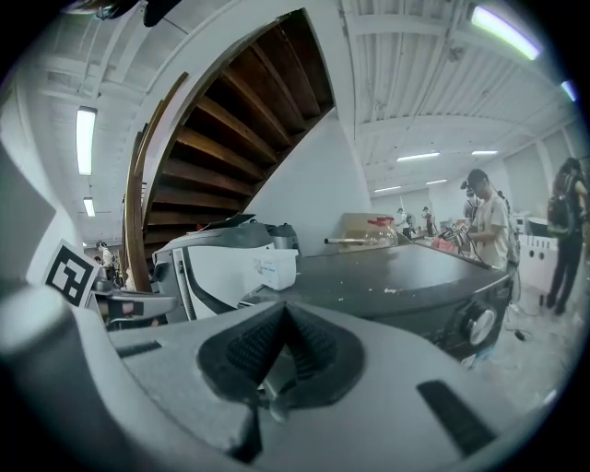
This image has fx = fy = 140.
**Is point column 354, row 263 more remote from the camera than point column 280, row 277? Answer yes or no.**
yes

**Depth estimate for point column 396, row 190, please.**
3.91 m

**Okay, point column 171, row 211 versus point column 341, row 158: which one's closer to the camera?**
point column 171, row 211

